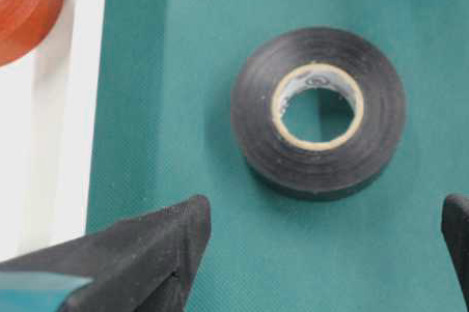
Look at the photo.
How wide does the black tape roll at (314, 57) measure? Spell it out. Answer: sixty-eight millimetres
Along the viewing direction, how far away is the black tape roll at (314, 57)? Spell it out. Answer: two hundred sixty-seven millimetres
